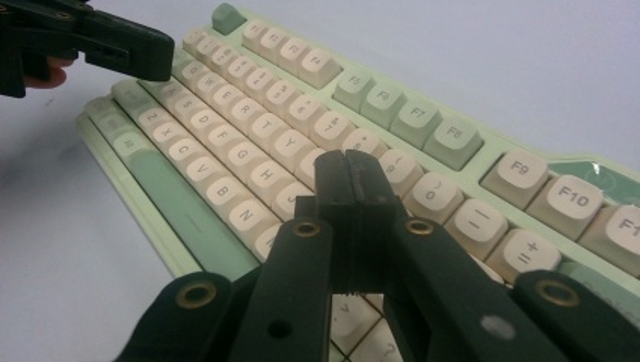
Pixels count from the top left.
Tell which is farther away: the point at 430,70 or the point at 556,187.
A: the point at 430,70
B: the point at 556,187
A
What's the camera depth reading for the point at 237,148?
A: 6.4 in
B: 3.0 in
A
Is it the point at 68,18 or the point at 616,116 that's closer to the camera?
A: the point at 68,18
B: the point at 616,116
A
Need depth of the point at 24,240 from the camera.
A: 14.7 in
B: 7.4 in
B
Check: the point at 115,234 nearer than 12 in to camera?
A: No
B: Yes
B
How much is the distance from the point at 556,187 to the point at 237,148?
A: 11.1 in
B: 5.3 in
B
